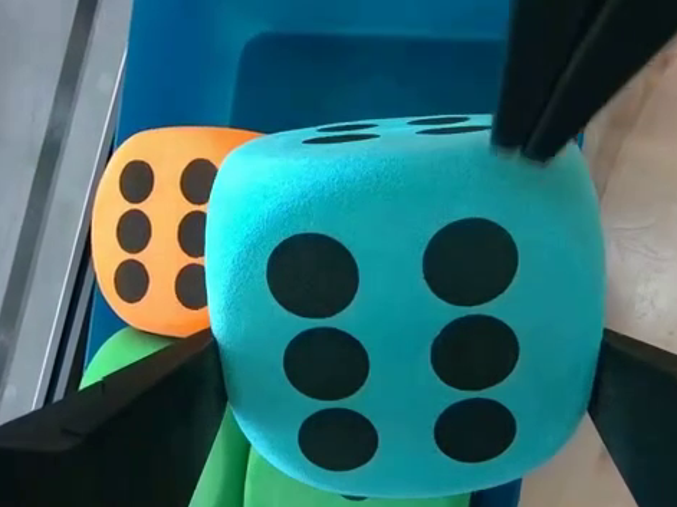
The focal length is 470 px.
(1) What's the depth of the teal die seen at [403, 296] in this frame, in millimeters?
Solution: approximately 84 millimeters
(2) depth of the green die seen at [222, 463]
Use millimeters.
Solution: approximately 167 millimeters
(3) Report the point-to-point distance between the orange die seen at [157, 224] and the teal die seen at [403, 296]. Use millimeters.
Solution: approximately 123 millimeters
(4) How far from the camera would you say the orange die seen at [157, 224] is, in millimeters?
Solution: approximately 177 millimeters
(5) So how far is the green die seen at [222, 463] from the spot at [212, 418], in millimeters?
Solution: approximately 85 millimeters
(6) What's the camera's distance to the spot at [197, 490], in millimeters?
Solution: approximately 169 millimeters
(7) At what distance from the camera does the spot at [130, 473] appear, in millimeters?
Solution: approximately 68 millimeters
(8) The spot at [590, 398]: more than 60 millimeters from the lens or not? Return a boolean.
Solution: true
